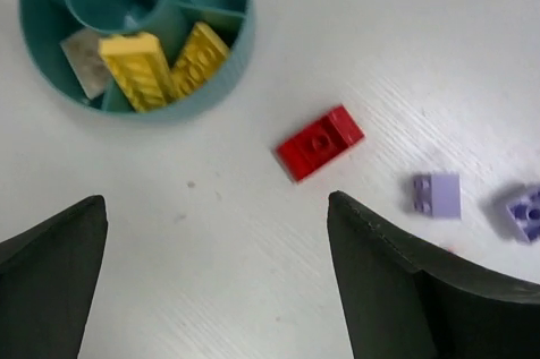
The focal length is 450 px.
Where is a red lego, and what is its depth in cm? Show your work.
Location: (335, 131)
Endpoints: (285, 166), (353, 120)
Apparent size = √((353 - 285)² + (166 - 120)²) = 82 px
Actual size ≈ 6.1 cm
Distance from the camera = focal length · actual size / apparent size = 450 · 6.1 / 82 = 33.5 cm
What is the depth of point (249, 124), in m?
0.354
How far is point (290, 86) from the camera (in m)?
0.353
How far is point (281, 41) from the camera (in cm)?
35.6
